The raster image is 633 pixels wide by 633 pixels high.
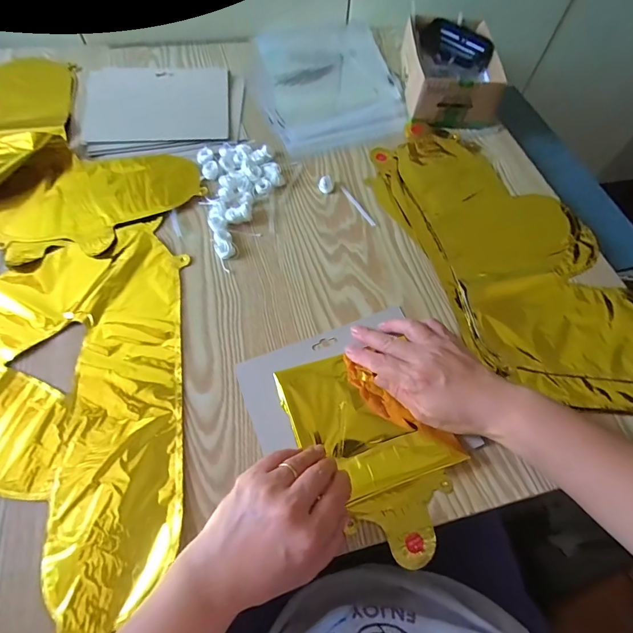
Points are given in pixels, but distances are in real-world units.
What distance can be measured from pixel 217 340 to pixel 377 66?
57.4 cm

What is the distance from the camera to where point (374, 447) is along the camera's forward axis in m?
0.346

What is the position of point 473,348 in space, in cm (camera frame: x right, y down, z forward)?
(17.0, 3.4, 40.6)

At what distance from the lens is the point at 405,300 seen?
0.432 m

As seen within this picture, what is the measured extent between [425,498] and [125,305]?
35.9 cm

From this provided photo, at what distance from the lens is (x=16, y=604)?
0.931 feet

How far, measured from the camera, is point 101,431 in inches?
13.55

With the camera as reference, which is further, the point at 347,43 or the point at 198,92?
the point at 347,43

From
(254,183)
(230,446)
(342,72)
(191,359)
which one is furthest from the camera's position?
(342,72)

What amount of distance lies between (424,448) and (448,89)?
0.490m

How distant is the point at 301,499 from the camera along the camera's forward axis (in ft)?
0.867

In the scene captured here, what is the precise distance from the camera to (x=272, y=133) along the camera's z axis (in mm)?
567

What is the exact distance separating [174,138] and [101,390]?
1.239 feet

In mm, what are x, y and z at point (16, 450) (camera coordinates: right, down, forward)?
(-266, 119, 334)

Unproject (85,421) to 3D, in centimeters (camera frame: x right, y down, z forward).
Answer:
(-21.3, 9.7, 34.8)

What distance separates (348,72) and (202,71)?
0.247 meters

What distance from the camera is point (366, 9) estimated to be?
0.892 metres

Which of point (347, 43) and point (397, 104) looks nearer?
point (397, 104)

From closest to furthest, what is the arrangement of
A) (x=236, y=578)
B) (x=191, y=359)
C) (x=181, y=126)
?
(x=236, y=578) → (x=191, y=359) → (x=181, y=126)

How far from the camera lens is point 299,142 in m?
0.561

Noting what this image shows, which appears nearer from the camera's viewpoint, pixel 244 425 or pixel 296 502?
pixel 296 502

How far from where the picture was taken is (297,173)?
52.8 cm

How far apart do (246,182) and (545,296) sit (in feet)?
1.299
